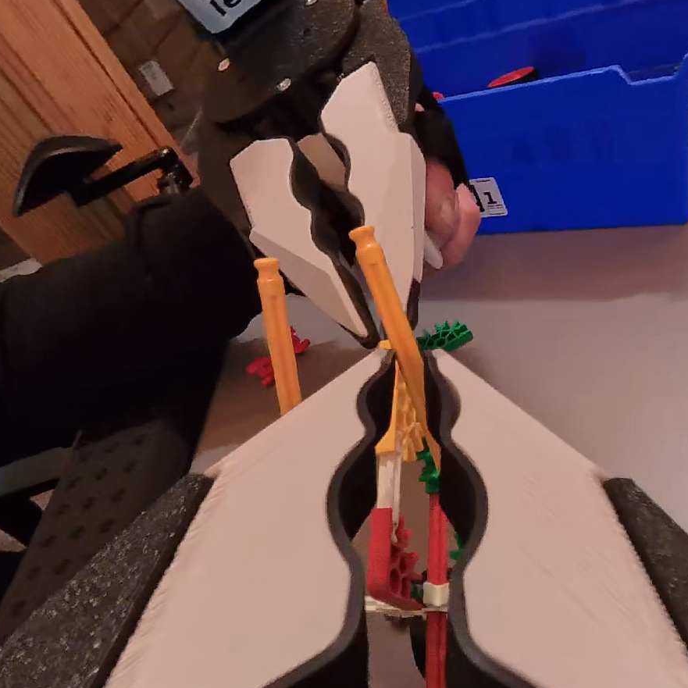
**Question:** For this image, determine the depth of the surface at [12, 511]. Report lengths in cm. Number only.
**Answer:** 74

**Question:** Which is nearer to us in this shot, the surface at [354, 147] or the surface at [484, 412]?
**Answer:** surface at [484, 412]

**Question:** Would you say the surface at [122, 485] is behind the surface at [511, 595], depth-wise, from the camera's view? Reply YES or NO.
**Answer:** YES

